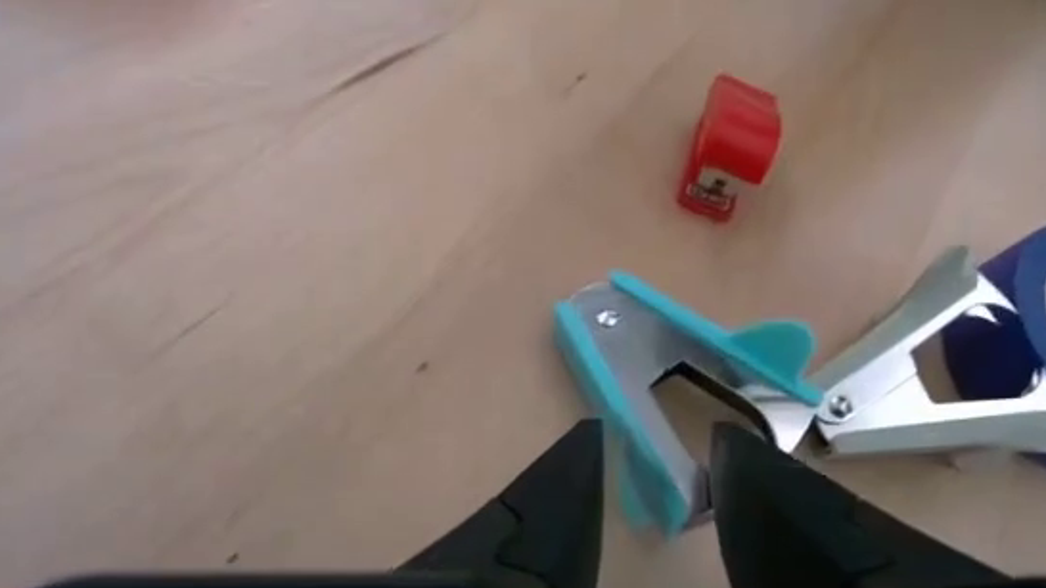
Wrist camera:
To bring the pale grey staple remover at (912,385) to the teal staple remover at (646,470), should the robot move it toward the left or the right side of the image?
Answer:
left
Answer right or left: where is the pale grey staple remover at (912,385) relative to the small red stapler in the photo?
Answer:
right
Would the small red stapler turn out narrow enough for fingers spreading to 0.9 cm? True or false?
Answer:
false
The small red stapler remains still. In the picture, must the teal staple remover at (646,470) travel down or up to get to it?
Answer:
up
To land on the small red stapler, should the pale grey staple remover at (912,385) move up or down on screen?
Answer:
up
